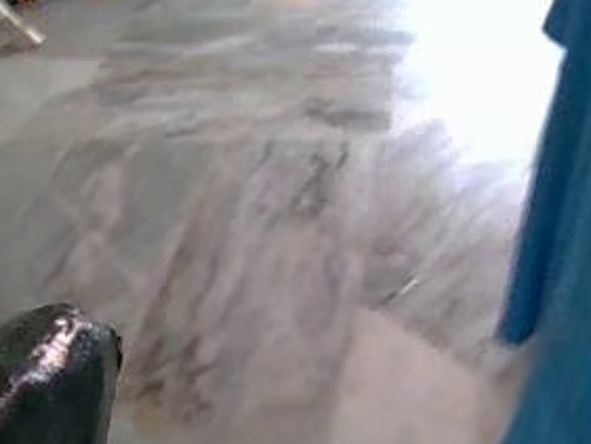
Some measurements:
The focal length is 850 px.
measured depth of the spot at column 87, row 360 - 9.0 centimeters
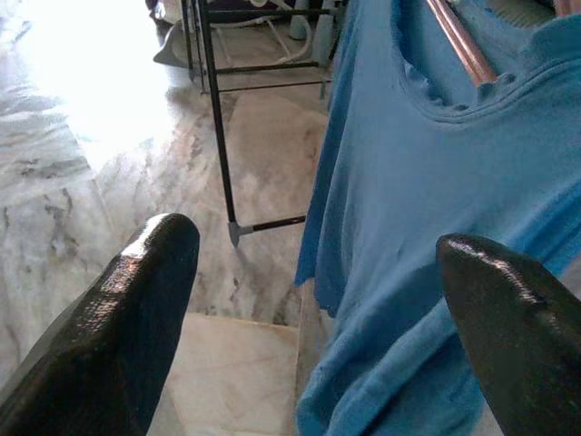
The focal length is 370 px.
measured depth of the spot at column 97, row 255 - 82.8 centimeters
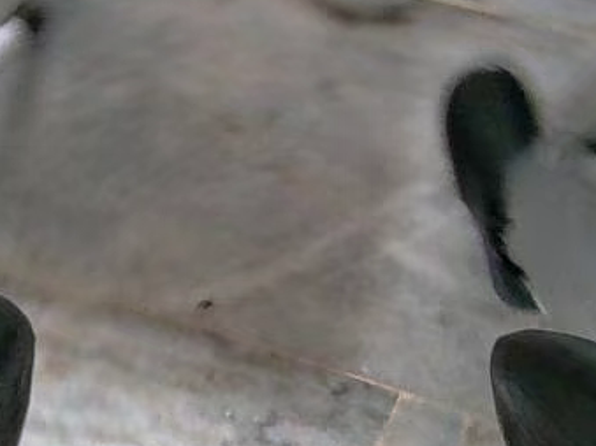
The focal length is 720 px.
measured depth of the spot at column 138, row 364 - 62.6 centimeters
